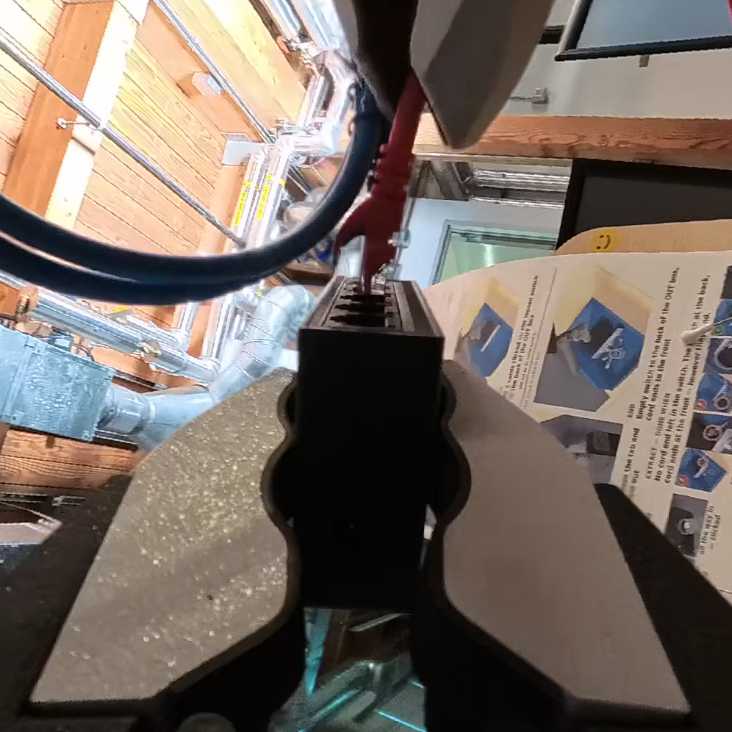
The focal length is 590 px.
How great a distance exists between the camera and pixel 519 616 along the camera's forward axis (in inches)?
2.74

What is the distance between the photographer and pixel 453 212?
4.626m

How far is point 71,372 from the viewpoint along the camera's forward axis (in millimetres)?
2226

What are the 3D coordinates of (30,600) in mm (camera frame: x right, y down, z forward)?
(-41, 29, 71)

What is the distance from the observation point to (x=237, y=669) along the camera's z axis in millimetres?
65

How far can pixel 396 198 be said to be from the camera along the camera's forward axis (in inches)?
5.36

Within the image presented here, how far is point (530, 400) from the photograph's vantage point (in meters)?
0.519

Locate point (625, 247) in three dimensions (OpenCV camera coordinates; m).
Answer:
(0.221, -0.097, 0.509)

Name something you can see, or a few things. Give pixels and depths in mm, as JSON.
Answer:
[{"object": "black switch", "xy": [368, 349], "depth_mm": 95}, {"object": "instruction board", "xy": [693, 393], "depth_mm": 436}]

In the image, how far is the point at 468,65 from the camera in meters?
0.111

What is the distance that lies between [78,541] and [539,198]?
5.309 meters

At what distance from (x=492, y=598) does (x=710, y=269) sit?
468 mm

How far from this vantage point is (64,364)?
219.1 centimetres
